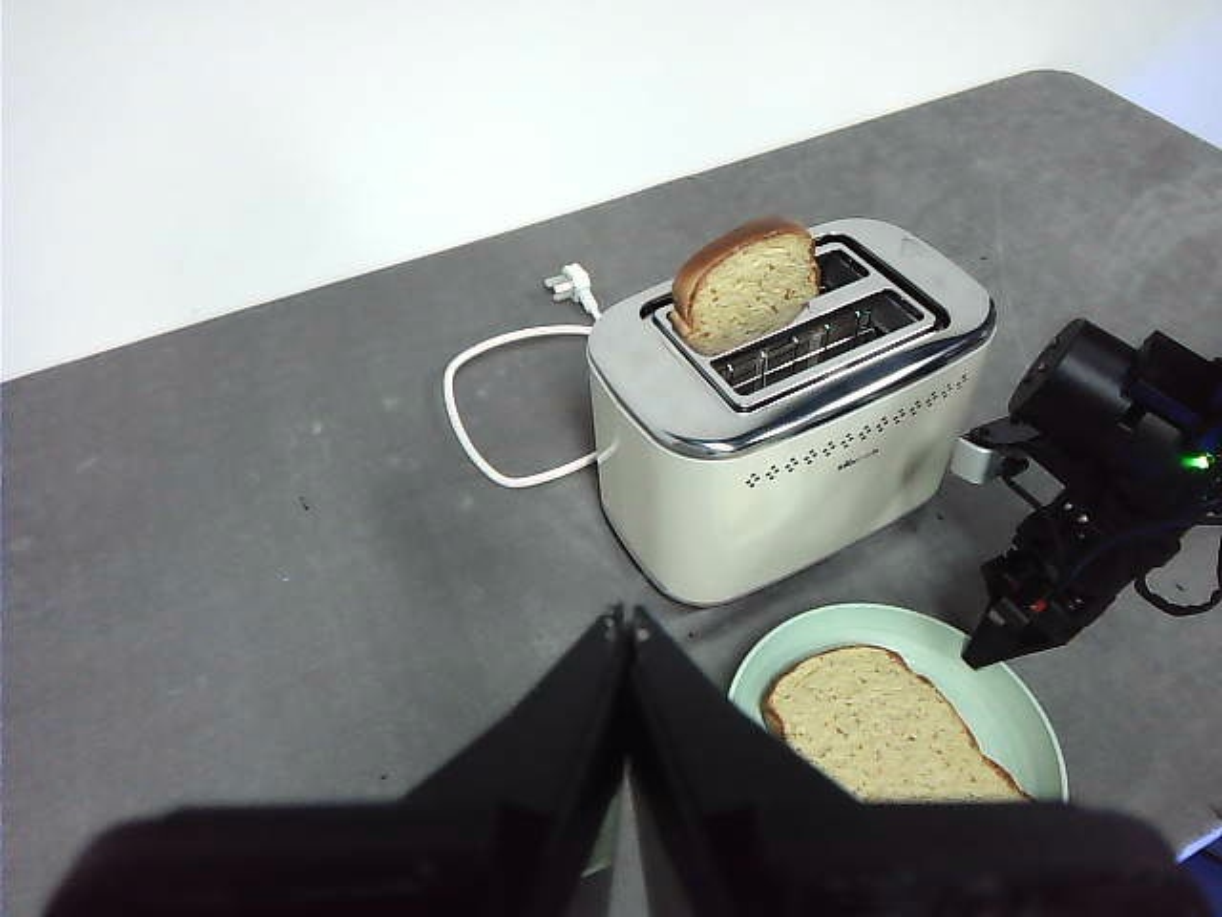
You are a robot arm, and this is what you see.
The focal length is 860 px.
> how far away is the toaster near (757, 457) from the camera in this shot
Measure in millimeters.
487 mm
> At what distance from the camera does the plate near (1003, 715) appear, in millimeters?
537 mm
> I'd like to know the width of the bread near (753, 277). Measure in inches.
3 in
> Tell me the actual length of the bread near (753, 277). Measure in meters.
0.10 m
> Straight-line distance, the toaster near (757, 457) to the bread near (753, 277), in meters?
0.12 m
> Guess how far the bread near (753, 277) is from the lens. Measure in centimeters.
54 cm
